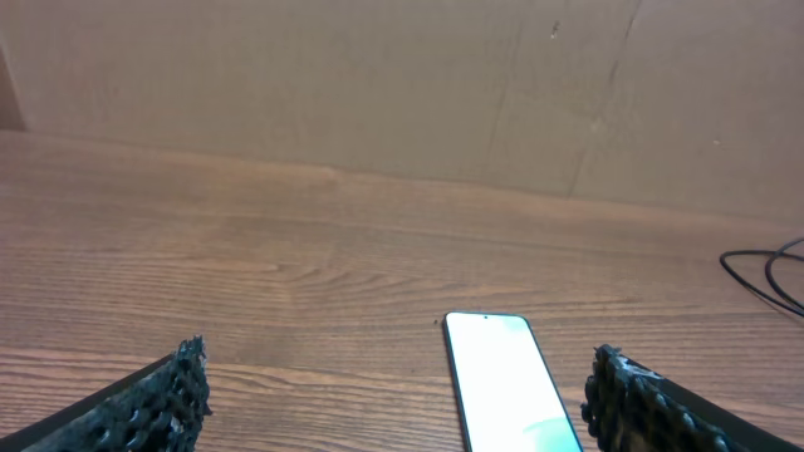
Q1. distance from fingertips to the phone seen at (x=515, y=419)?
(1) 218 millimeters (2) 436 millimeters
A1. 1

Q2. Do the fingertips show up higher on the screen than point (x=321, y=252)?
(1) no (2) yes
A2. 1

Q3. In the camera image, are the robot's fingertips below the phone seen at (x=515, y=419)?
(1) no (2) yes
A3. 1

